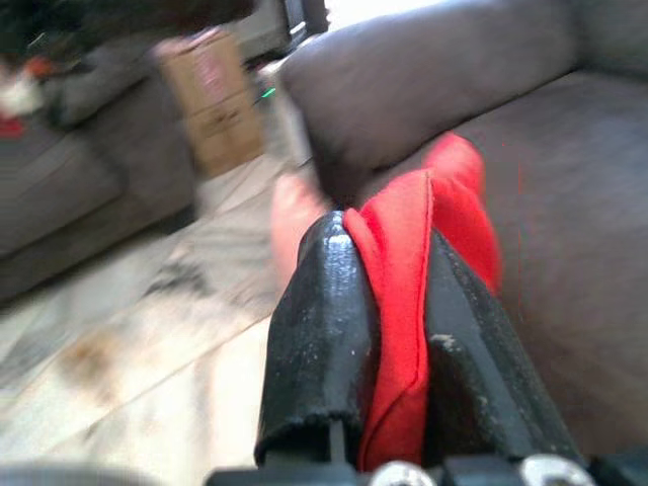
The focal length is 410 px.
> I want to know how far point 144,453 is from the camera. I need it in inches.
Roughly 32.5 in.
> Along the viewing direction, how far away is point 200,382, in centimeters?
Roughly 90.6 cm.
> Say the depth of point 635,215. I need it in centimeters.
Roughly 46.8 cm.
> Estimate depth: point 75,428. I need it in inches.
Roughly 34.7 in.
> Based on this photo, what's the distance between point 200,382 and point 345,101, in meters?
Roughly 0.672 m.
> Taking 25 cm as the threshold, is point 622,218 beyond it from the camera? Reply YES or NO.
YES.
